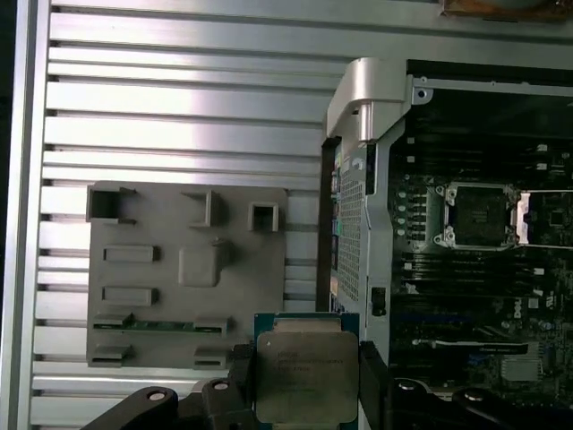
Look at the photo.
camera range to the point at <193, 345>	39.9 centimetres
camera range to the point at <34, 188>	40.1 centimetres
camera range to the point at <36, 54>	40.2 centimetres
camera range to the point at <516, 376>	39.3 centimetres
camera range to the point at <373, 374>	12.6 centimetres
